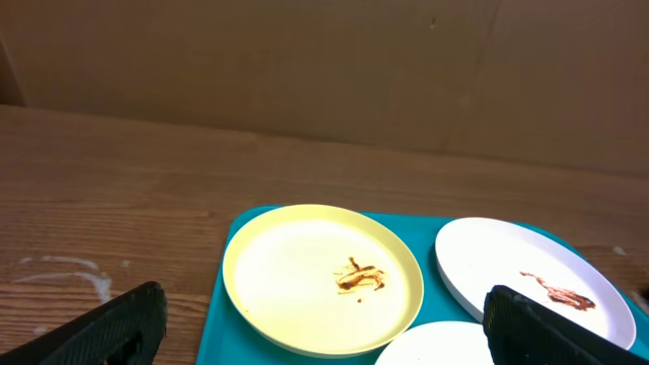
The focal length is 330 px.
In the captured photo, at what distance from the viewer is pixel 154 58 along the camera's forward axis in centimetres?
54.2

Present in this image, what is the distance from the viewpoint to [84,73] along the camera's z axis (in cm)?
55.4

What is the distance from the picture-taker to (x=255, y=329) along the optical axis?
0.242 metres

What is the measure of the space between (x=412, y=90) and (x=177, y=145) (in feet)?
1.333

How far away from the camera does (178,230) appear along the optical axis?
13.91 inches

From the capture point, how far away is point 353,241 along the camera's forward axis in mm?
365

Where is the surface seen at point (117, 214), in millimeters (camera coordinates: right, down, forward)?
(-231, 34, 361)

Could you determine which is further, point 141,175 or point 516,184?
point 516,184

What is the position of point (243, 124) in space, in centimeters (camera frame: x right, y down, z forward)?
(-15.2, -11.0, 60.8)

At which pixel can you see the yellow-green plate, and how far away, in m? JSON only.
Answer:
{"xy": [321, 276], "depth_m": 0.318}

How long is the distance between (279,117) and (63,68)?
368 millimetres

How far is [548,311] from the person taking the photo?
75 mm

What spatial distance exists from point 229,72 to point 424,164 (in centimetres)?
37.6

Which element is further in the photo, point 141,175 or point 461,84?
point 461,84

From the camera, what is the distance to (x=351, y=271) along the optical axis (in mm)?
329

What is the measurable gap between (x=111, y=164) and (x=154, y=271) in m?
0.226

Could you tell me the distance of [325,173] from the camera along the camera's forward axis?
0.512 meters

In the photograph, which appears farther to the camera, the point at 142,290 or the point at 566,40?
the point at 566,40

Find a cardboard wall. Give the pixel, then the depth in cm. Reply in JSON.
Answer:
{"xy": [325, 61], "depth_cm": 55.0}
